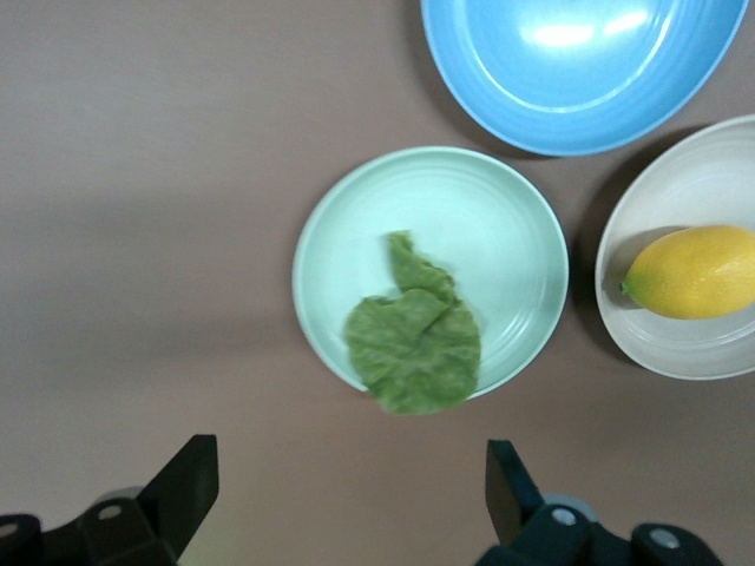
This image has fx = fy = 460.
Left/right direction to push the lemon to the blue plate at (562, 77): left.
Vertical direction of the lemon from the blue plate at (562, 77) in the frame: down
